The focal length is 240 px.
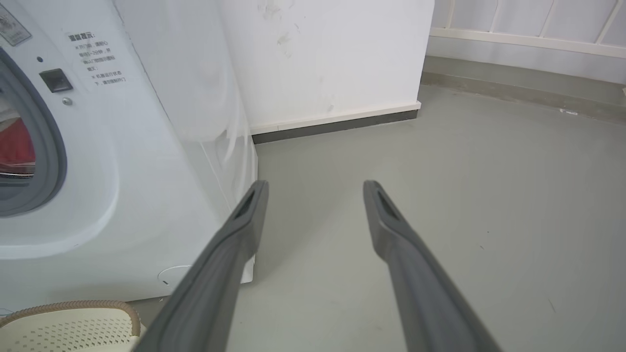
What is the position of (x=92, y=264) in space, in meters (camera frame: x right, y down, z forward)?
(-0.381, 0.163, 0.408)

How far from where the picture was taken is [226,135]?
52.3 cm

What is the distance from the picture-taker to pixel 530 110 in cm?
101.9

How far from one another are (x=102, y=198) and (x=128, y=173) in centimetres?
9.2

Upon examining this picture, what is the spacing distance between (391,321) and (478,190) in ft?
1.57

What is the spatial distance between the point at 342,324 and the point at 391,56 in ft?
2.78

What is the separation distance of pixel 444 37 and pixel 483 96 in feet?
1.56

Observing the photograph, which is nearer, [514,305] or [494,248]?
[514,305]

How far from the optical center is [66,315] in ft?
1.31

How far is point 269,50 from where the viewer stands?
80.7cm

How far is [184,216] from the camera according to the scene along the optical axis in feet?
1.22

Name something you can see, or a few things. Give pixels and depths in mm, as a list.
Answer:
- dark skirting (337, 124): 1006 mm
- machine (146, 171): 306 mm

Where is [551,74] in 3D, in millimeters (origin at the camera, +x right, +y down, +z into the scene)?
(1225, -491, 1172)

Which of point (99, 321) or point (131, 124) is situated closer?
point (131, 124)

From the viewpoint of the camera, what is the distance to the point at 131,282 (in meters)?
0.46

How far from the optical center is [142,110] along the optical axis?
0.848ft

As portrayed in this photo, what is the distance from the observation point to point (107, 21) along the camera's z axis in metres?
0.21

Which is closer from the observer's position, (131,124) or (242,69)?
(131,124)
